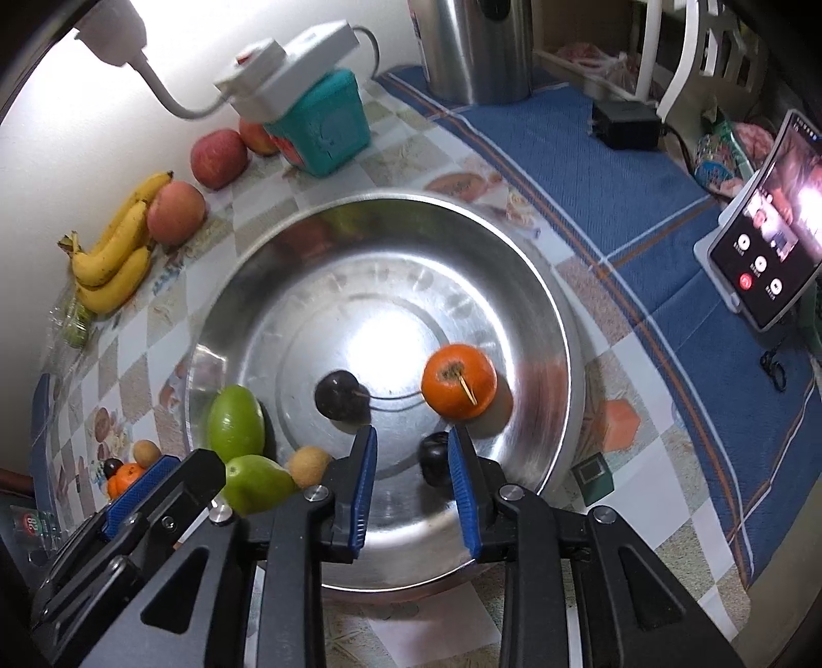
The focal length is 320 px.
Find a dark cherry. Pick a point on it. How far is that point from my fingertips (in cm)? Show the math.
Where the fingertips would meet: pixel (412, 440), depth ≈ 12.9 cm
Dark cherry: pixel (340, 400), depth ≈ 16.0 cm
Forward = object depth - fingertip depth = 16.0 - 12.9 = 3.1 cm
Right of the fingertips ≈ -3.7 cm
Down from the fingertips ≈ -1.2 cm
Distance = sqrt(forward^2 + right^2 + down^2) = sqrt(3.1^2 + (-3.7)^2 + (-1.2)^2) = 5.0 cm
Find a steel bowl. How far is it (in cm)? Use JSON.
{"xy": [360, 283], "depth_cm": 20.1}
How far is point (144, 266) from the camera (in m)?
0.262
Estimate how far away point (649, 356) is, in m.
0.150
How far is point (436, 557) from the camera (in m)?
0.126
